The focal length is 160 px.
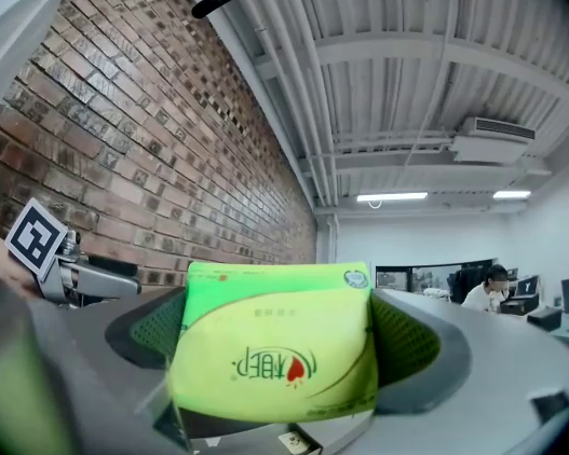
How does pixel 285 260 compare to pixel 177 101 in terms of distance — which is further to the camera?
pixel 285 260

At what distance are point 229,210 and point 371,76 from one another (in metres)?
1.884

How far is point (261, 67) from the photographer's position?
0.978 m

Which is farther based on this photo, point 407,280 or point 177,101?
point 407,280

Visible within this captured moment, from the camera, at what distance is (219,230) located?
0.794m

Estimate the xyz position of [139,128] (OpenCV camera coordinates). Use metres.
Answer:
(-0.477, -0.318, 0.361)

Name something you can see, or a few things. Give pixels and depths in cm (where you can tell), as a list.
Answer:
- pack (275, 339): 8.3 cm
- box (270, 447)

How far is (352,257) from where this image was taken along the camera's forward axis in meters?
3.491

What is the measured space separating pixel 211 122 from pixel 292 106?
907 millimetres

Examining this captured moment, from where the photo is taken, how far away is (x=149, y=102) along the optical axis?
36.4 centimetres

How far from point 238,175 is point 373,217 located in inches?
123.13

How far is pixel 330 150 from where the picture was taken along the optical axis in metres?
1.782

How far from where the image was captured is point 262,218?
1255mm

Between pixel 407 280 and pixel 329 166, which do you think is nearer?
pixel 329 166

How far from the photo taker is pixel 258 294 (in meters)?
0.100

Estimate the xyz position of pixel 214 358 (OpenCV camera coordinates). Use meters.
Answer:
(-0.037, 0.074, 0.074)

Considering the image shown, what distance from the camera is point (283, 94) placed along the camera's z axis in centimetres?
147.9

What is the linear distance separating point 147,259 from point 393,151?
8.540 feet
